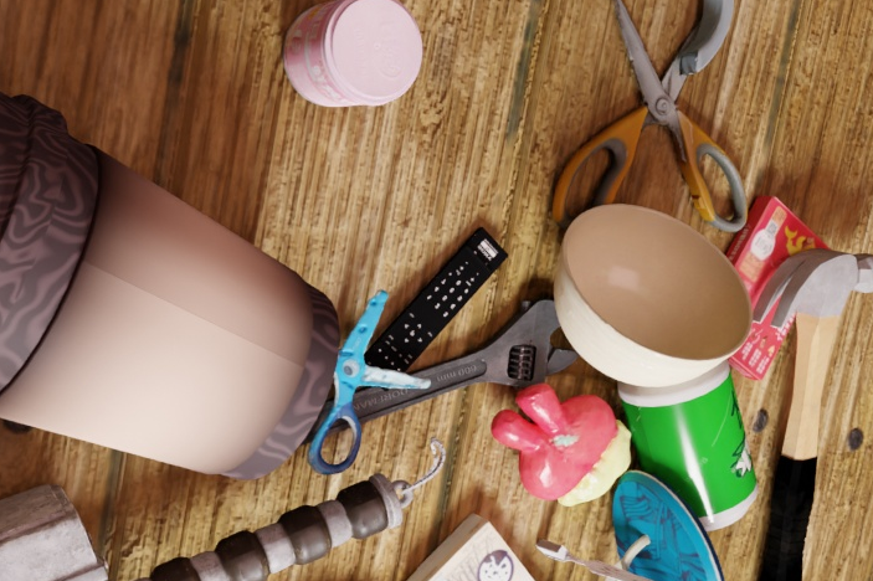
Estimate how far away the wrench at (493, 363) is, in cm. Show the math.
Edge pixels: (359, 421), (557, 315)
Physical span across the view ~ 16.4 cm
Apparent span = sqrt((557 - 359)**2 + (421 - 315)**2) = 225 px
Focal length ~ 1140 px
Depth = focal length * physical span / apparent span = 1140 * 16.4 / 225 = 83.1 cm
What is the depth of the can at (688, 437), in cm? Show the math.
Edge pixels: (674, 385), (711, 531)
Physical span across the view ~ 12.0 cm
Apparent span = sqrt((711 - 674)**2 + (531 - 385)**2) = 151 px
Depth = focal length * physical span / apparent span = 1140 * 12.0 / 151 = 90.6 cm
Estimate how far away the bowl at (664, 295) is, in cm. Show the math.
Edge pixels: (553, 297), (748, 297)
Physical span across the view ~ 14.4 cm
Apparent span = 748 - 553 = 195 px
Depth = focal length * physical span / apparent span = 1140 * 14.4 / 195 = 84.2 cm
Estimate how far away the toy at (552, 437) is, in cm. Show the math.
Edge pixels: (492, 435), (629, 435)
Physical span across the view ~ 10.6 cm
Apparent span = 629 - 492 = 137 px
Depth = focal length * physical span / apparent span = 1140 * 10.6 / 137 = 88.2 cm
